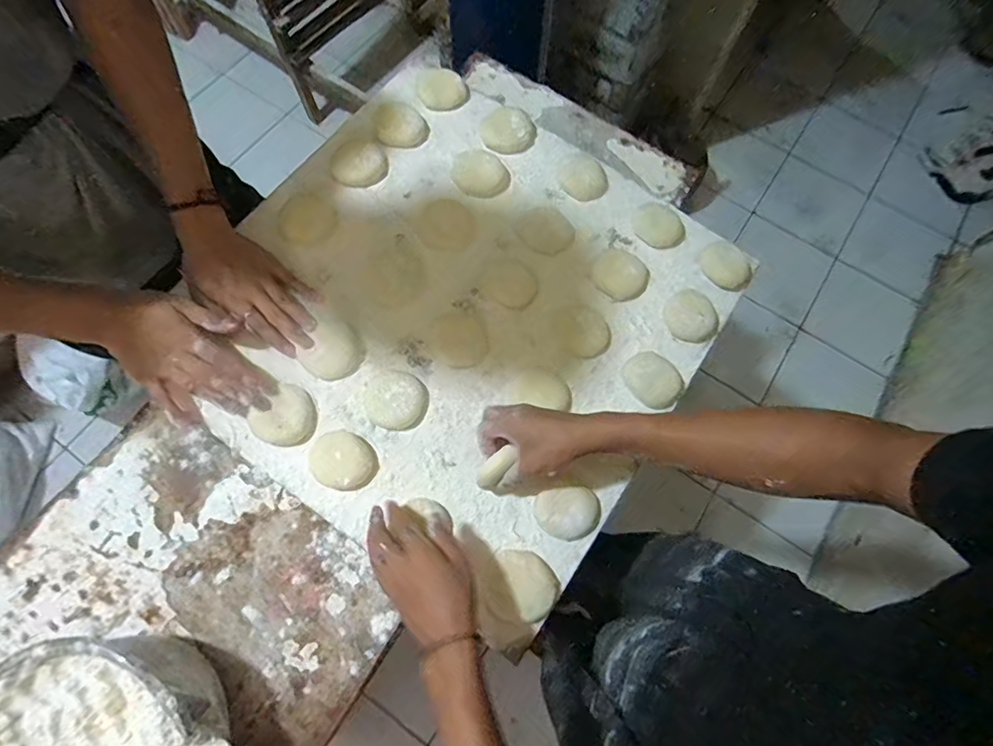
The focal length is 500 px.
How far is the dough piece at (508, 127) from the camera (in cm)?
68.2
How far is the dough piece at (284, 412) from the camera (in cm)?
56.0
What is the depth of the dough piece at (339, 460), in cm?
54.4
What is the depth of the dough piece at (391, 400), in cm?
57.1
